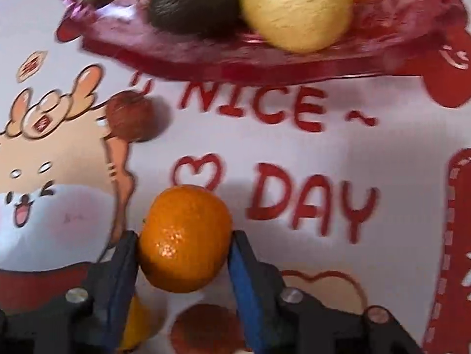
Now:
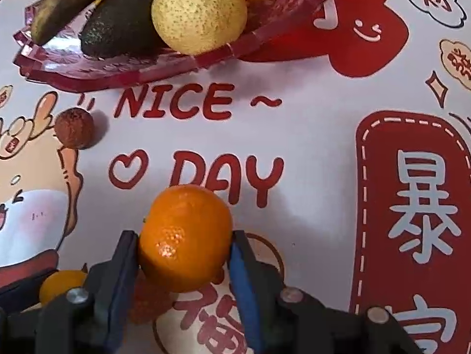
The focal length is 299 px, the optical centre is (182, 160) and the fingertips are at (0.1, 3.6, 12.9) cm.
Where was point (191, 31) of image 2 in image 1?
[298, 22]
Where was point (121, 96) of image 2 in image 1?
[188, 83]
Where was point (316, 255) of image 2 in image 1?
[399, 299]
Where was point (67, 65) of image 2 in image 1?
[128, 36]
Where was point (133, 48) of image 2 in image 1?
[209, 29]
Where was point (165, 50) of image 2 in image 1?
[249, 38]
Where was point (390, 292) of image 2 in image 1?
[453, 340]
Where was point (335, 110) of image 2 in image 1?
[428, 140]
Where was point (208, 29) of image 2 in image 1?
[318, 24]
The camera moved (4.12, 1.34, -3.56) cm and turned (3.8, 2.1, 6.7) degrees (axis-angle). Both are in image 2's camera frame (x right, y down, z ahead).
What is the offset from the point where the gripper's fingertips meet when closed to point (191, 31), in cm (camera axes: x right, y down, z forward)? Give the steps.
In image 1: (298, 22)
Lens distortion: too large to triangulate
Estimated depth: about 17.6 cm
Right of the camera: about 0.6 cm
Down from the camera: about -8.1 cm
From the fingertips = (right, down, depth) - fingertips = (0.6, -8.1, 17.6) - (0.1, 3.6, 12.9) = (0.5, -11.7, 4.7) cm
If I closed now, would that point be between the fingertips? no
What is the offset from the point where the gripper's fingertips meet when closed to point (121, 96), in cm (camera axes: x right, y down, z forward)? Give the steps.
In image 1: (188, 83)
Lens distortion: small
Without the rotation = (188, 83) rotated by (-3.8, -2.1, -6.7) degrees = (169, 104)
Disparity in x = 169 - 121 = 48 px
Pixels from centre = 169 - 182 = -13 px
Depth = (focal length * move right - pixels from centre * move ahead) / disparity = (299 * 4.12 - (-13) * (-3.56)) / 48 = (1231.88 - 46.28) / 48 = 1185.6 / 48 = 24.7 cm
Right of the camera: about -5.2 cm
Down from the camera: about -5.5 cm
From the fingertips = (right, down, depth) - fingertips = (-5.2, -5.5, 24.7) - (0.1, 3.6, 12.9) = (-5.3, -9.1, 11.8) cm
If I closed now, would that point be between the fingertips? no
